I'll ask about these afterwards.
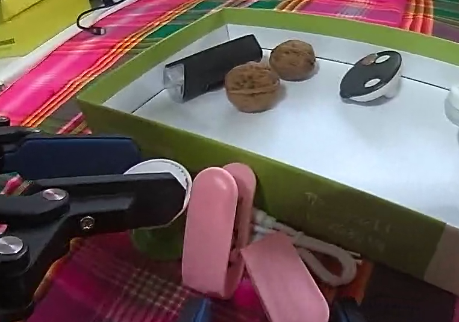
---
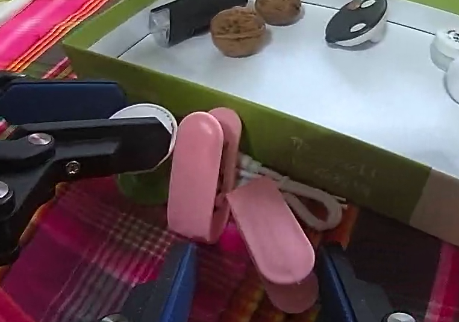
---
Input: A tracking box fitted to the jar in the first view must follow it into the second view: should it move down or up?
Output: up
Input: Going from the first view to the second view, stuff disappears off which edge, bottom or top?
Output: top
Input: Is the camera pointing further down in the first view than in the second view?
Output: no
